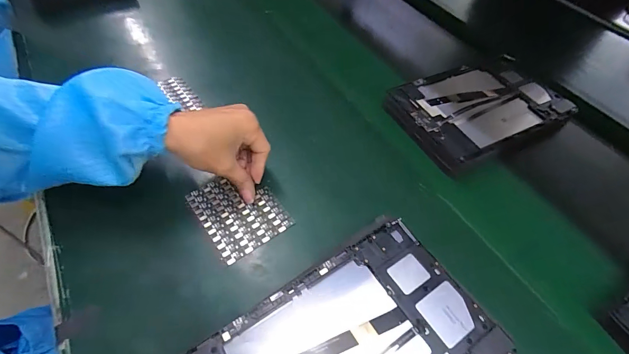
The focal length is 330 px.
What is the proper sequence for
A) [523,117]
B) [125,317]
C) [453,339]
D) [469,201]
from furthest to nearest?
[523,117], [469,201], [125,317], [453,339]

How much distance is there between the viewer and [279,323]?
0.275 meters

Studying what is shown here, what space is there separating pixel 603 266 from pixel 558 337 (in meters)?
0.120

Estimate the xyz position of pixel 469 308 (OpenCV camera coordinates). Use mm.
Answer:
(136, 116, 280)

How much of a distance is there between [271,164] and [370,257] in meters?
0.163

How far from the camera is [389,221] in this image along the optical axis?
1.059 ft

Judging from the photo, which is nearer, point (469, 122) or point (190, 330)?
point (190, 330)

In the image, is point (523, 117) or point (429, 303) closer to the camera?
point (429, 303)

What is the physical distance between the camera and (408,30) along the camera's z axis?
717mm

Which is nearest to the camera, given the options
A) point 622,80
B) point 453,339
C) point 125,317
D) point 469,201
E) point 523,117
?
point 453,339

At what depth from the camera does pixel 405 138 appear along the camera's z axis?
419 millimetres

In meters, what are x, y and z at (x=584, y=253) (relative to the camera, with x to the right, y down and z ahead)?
(0.303, 0.086, 0.354)

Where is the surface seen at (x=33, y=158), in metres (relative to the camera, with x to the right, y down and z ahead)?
(-0.245, -0.016, 0.292)

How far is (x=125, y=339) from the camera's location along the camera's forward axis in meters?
0.282

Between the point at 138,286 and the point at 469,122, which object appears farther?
the point at 469,122

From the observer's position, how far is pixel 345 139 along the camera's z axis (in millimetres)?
427

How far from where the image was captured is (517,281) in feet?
1.038

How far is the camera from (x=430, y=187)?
37.9 centimetres

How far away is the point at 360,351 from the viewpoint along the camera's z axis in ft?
0.872

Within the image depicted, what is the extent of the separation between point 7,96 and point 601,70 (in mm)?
1175

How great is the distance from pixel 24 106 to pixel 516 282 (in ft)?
1.545

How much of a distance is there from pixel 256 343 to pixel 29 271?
100.2 cm

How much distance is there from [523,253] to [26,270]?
1177 millimetres
